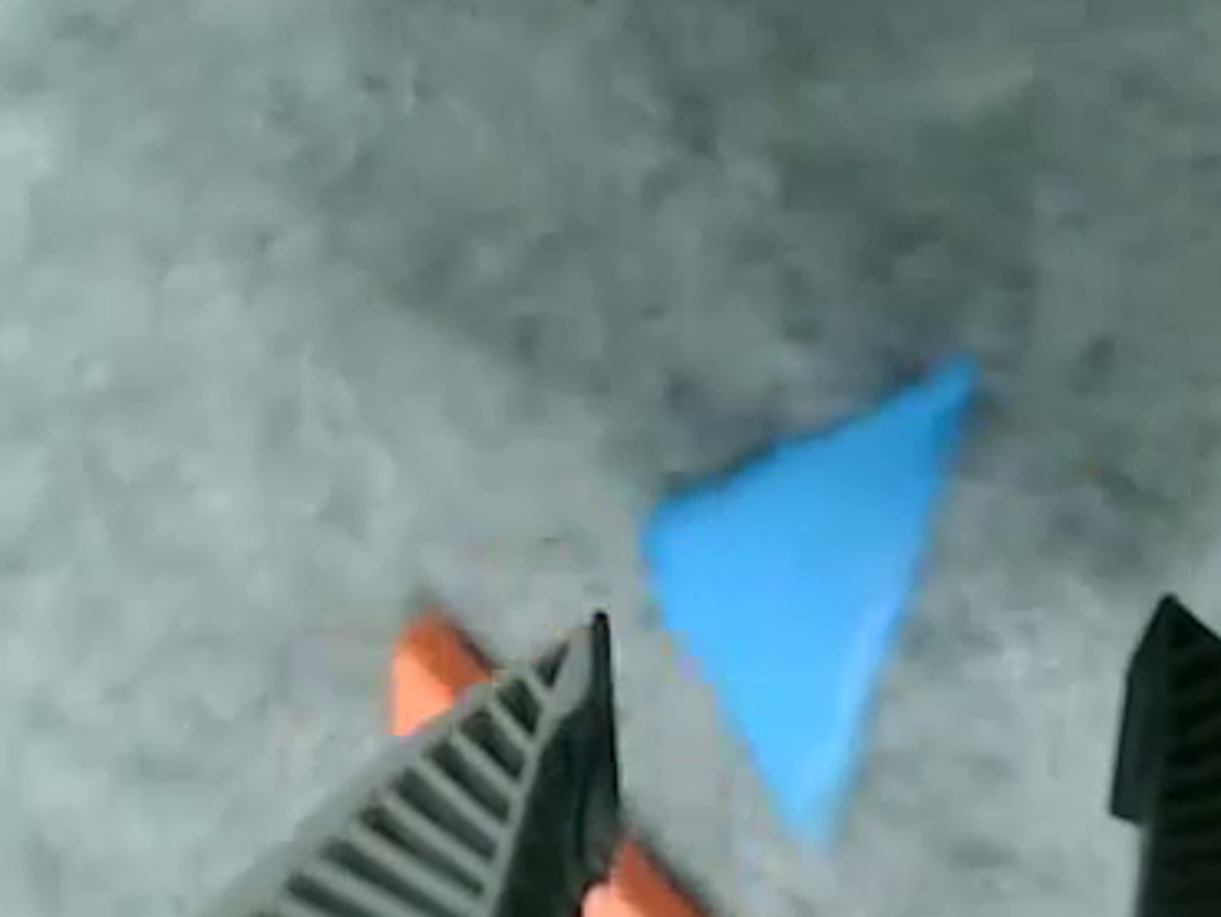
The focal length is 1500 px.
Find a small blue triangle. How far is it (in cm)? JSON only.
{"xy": [787, 562], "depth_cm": 15.5}
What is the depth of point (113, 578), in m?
0.183
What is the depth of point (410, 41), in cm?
15.5
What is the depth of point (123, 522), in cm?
18.1
